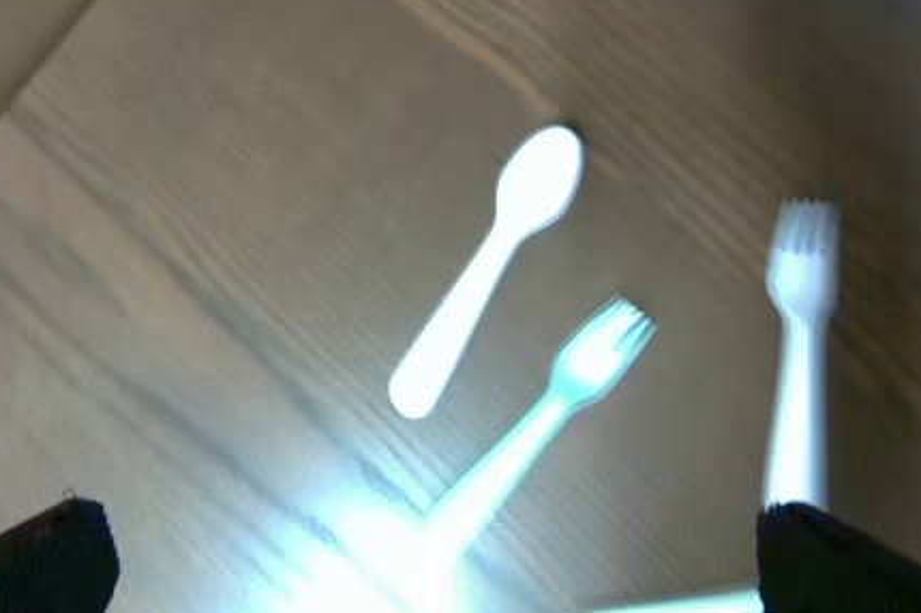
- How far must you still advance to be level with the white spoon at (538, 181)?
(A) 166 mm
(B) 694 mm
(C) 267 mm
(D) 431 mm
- (C)
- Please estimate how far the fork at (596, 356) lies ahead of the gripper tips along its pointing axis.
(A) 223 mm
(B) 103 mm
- (A)
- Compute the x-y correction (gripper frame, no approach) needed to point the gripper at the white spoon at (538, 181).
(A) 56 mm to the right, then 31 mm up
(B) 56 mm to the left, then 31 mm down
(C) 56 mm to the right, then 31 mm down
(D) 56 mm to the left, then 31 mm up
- (C)
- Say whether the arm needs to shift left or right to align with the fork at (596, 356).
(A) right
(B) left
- (A)
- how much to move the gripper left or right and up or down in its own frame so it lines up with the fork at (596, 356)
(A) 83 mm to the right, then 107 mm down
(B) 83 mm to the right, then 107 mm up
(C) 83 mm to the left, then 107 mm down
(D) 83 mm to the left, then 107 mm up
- (A)
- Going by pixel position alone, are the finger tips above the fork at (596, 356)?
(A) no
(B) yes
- (A)
